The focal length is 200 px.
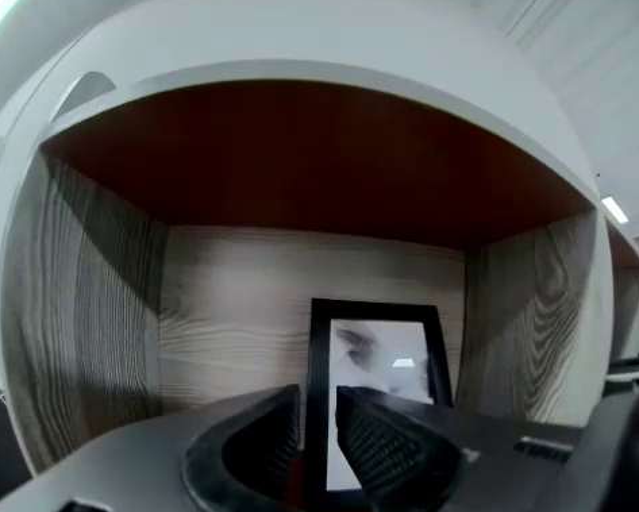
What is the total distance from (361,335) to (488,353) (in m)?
0.12

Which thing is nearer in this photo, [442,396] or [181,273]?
[442,396]

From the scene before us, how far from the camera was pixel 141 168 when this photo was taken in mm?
84

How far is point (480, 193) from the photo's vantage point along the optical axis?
0.09 meters

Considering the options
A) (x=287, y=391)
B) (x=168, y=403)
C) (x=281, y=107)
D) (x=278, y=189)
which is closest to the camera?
(x=281, y=107)

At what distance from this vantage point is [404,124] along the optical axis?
6.1 cm

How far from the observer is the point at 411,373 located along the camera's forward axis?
0.13 metres

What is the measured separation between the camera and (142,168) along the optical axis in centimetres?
8.4

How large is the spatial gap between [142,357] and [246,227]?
14.5cm

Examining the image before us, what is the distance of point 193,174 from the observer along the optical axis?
3.81 inches

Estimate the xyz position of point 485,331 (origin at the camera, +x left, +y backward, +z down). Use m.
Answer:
(-0.149, -0.144, 0.063)

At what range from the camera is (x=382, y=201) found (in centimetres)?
11.8

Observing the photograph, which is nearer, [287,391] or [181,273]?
[287,391]

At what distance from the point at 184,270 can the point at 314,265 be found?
0.12m

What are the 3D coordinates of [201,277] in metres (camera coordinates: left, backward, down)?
(0.103, -0.164, 0.017)

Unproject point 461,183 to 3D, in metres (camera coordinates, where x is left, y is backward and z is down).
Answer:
(-0.068, -0.086, -0.037)

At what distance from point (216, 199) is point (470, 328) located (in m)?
0.24

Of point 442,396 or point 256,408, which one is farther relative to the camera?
point 442,396

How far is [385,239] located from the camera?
7.25 inches

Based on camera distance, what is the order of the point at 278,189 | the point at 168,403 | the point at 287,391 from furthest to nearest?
the point at 168,403, the point at 278,189, the point at 287,391

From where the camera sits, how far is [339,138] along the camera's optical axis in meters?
0.07

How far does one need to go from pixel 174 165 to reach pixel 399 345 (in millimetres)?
185

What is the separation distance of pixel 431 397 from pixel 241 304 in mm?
172
